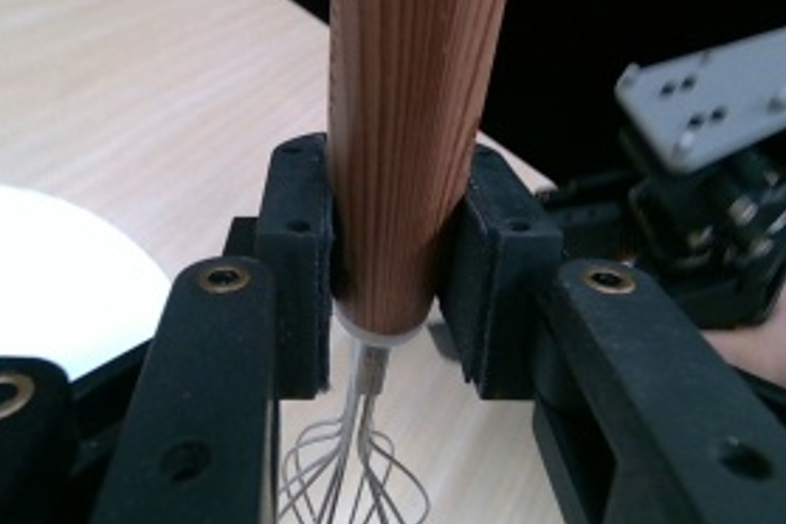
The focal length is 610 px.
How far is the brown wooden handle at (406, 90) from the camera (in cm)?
8.3
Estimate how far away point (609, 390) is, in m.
0.061
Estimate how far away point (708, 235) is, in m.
0.225
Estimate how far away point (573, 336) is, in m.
0.070
